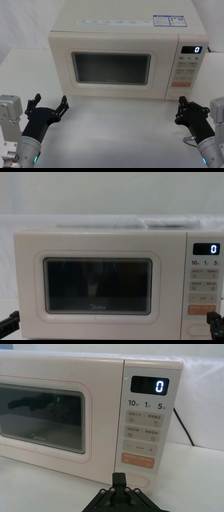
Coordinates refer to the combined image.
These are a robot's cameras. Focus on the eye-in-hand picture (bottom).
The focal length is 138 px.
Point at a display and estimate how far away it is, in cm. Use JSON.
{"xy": [150, 385], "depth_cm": 20.0}
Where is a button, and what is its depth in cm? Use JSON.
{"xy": [138, 481], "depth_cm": 26.4}
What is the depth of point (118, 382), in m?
0.21
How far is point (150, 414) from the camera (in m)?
0.21
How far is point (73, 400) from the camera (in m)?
0.25
